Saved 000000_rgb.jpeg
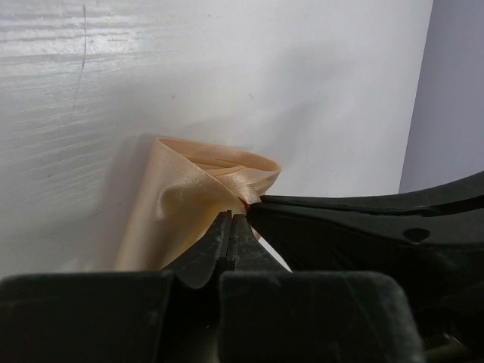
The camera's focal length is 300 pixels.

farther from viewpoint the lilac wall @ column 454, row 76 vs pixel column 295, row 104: The lilac wall @ column 454, row 76.
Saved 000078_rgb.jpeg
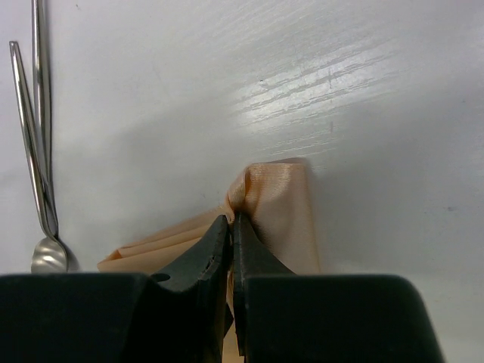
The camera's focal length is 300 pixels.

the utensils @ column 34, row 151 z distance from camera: 8.9 inches.
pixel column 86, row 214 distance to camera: 8.8 inches.
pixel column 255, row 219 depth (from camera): 5.5 inches.
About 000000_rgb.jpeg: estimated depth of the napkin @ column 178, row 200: 5.5 inches.
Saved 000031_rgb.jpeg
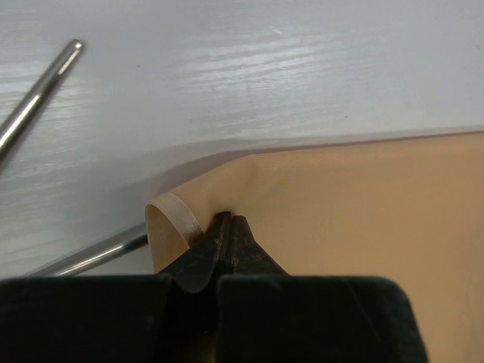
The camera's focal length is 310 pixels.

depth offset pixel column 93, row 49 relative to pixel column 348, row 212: -2.4 inches.
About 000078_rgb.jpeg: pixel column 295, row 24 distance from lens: 4.3 inches.
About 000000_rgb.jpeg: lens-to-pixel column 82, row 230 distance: 5.3 inches.
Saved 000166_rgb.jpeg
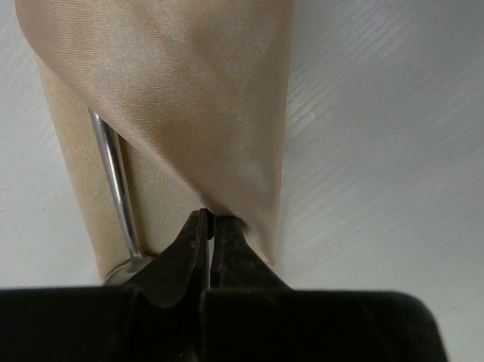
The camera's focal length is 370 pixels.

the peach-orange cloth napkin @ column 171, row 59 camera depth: 5.0 inches.
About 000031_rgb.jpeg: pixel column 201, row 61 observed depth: 4.9 inches.
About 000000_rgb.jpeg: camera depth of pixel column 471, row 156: 19.9 inches.
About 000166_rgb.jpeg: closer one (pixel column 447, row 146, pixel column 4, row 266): Pixel column 447, row 146.
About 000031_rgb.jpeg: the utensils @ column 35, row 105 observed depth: 4.3 inches.
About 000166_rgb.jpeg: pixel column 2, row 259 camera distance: 7.5 inches.
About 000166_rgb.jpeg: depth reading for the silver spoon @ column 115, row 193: 6.3 inches.
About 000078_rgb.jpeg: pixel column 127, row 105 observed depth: 6.4 inches.
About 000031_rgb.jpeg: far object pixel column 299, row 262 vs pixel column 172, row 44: Pixel column 299, row 262.
